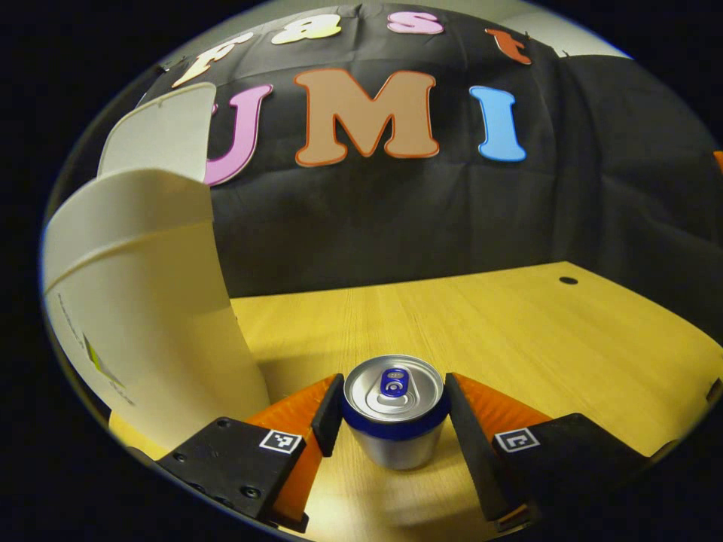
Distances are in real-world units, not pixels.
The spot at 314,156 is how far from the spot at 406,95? approximately 27.1 cm
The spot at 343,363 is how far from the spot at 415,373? approximately 22.8 cm
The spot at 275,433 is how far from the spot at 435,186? approximately 56.3 cm
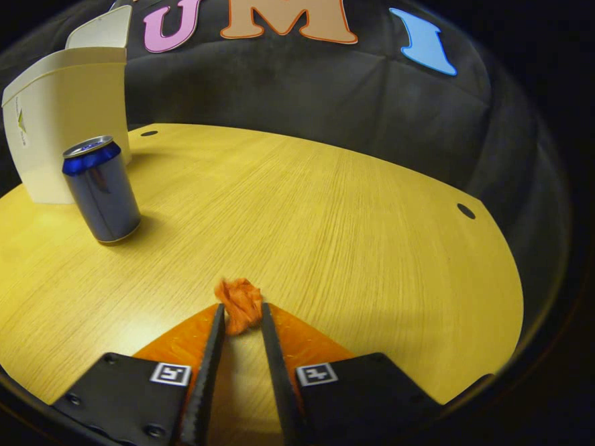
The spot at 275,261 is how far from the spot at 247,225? approximately 5.8 cm
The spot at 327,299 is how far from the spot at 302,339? approximately 7.5 cm
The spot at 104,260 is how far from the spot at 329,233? approximately 23.5 cm
